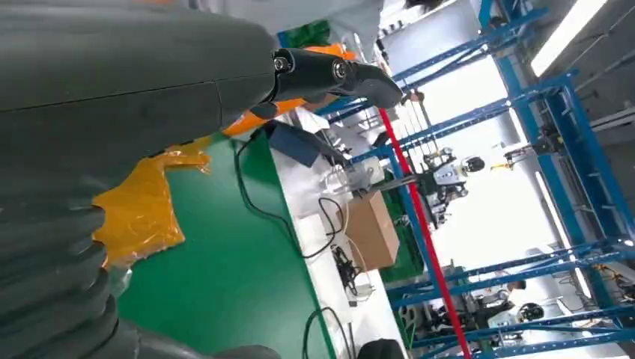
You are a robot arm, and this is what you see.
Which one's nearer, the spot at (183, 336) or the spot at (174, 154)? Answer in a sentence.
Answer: Of the spot at (183, 336) and the spot at (174, 154), the one in front from the camera's view is the spot at (183, 336).
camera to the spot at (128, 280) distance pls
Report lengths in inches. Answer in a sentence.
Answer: Along the camera's viewing axis, the spot at (128, 280) is 13.5 in out.
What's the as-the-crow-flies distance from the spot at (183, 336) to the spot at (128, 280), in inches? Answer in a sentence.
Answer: The Euclidean distance from the spot at (183, 336) to the spot at (128, 280) measures 4.0 in.
